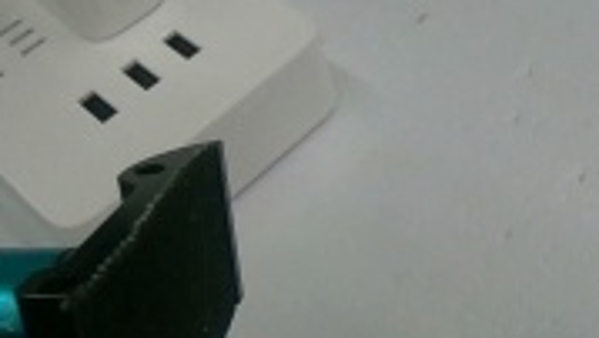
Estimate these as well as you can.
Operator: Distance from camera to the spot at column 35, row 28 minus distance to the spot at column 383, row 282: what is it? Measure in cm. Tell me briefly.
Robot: 4.2 cm more distance.
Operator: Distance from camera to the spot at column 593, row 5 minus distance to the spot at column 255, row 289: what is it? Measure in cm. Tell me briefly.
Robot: 3.5 cm more distance.
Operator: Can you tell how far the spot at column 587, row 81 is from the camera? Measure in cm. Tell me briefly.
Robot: 21.2 cm from the camera.
